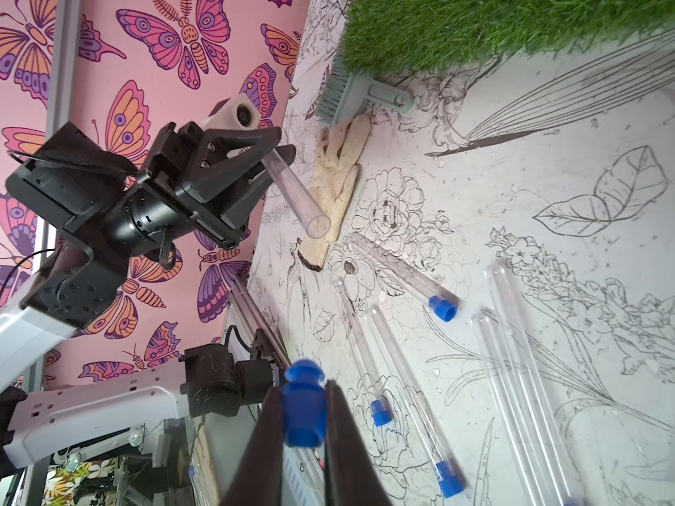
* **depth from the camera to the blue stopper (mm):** 84
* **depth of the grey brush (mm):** 418
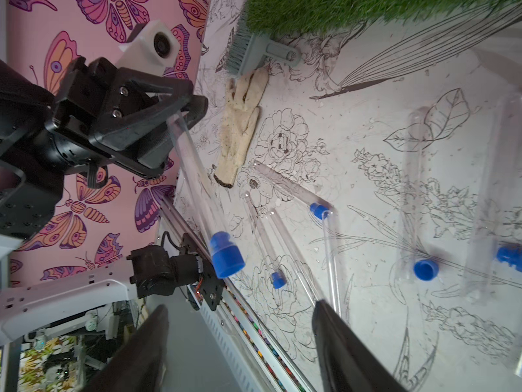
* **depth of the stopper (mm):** 115
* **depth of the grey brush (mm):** 399
